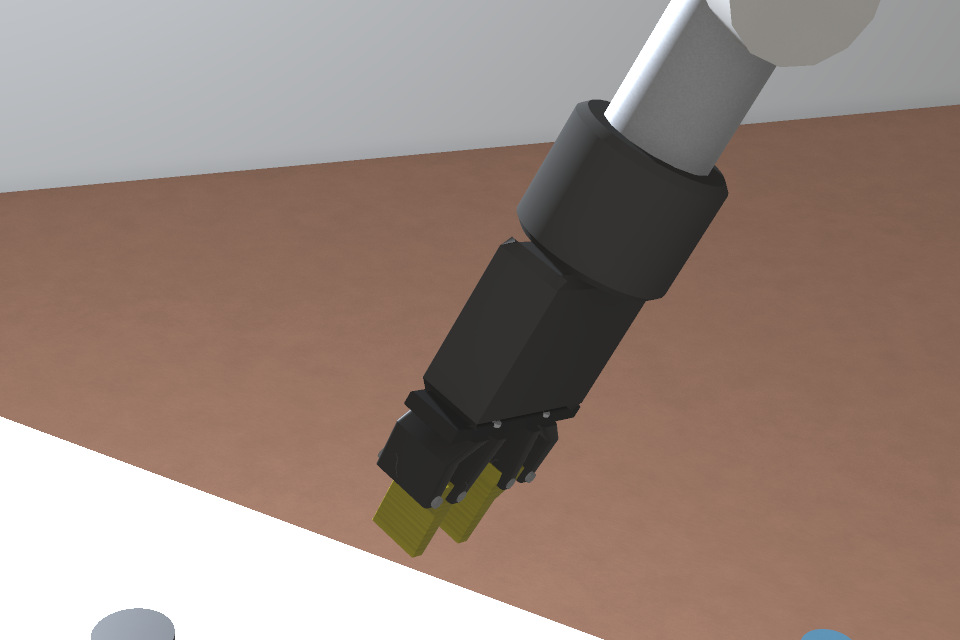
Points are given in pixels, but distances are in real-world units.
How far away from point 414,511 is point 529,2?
3.45 meters

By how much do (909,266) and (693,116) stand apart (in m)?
3.19

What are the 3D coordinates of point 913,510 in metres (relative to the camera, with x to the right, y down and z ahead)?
(0.722, 0.317, 2.809)

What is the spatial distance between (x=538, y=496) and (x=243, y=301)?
2.825 ft

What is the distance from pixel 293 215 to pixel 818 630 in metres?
2.89

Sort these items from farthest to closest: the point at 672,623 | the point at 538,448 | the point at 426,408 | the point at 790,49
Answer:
the point at 672,623 → the point at 538,448 → the point at 426,408 → the point at 790,49

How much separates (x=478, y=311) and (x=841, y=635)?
1.427 ft

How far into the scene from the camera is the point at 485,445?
1.929 ft

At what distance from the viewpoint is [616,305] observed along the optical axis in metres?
0.59

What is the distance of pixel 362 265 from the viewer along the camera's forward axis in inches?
138.51

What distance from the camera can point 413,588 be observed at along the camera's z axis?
1140 mm

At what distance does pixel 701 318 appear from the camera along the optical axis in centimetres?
337.2

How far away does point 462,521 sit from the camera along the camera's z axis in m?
0.63

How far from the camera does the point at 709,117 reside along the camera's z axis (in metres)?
0.54

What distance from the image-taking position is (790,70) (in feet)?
14.00

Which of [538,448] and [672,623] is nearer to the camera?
[538,448]

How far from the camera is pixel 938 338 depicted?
3.34m

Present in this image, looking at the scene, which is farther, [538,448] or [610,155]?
[538,448]

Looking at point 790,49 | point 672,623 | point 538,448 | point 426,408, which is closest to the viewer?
point 790,49

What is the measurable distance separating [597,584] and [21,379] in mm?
1154

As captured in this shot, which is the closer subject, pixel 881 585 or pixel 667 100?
pixel 667 100

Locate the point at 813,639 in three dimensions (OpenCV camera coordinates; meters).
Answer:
(0.179, 0.172, 0.906)

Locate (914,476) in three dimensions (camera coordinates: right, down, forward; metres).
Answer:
(0.747, 0.269, 2.900)
